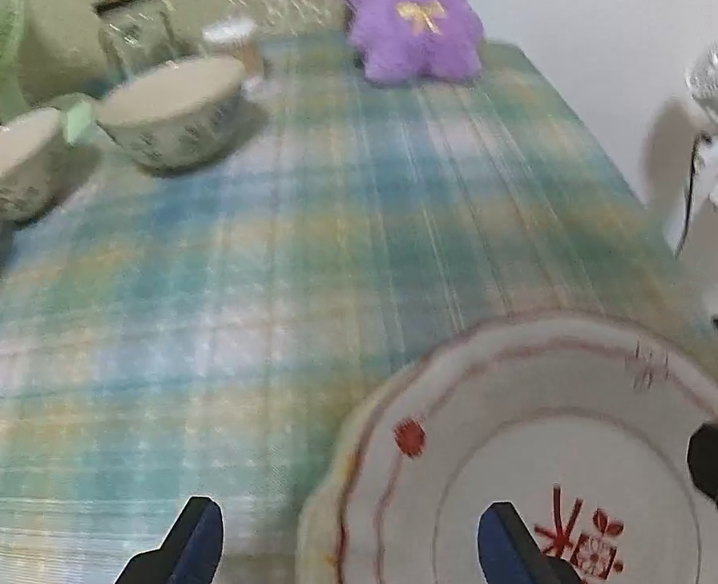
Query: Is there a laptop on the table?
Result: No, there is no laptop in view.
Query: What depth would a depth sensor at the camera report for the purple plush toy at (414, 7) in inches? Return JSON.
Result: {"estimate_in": 16.7}
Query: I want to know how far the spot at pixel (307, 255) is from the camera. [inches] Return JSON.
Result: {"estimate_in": 11.9}
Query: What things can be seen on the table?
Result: Plates, bowls, a purple plush item, a glass jar, a small white-topped container and a plaid tablecloth.
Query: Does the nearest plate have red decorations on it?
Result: Yes, it has red designs on its rim and center.
